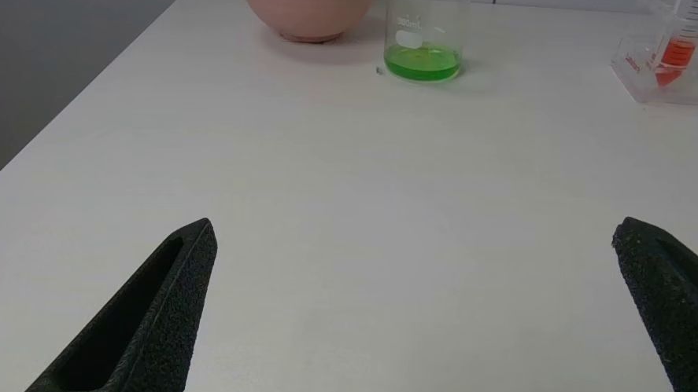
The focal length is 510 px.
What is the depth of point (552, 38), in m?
0.553
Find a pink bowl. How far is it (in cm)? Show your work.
Position in the image: (308, 2)
Endpoints: (250, 6), (369, 6)
Size in the image = 369 - 250 = 119 px
Physical size ≈ 11.8 cm
Distance = focal length · physical size / size in the image = 510 · 11.8 / 119 = 50.6 cm
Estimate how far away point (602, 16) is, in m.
0.607
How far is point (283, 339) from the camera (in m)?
0.258
